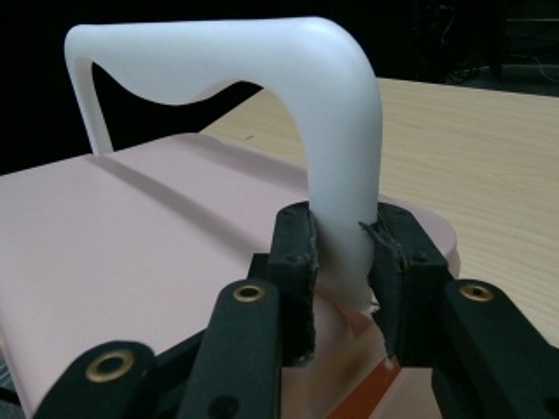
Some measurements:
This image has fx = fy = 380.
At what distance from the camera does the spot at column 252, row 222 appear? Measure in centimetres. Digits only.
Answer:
13.6
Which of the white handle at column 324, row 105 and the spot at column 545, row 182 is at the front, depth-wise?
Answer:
white handle at column 324, row 105
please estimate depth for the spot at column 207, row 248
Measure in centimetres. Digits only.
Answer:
12.3
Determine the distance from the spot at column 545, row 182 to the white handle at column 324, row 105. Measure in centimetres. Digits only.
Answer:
36.9
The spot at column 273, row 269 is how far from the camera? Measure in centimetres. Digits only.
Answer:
7.1
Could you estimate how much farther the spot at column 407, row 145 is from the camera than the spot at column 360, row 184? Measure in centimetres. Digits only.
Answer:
37.3
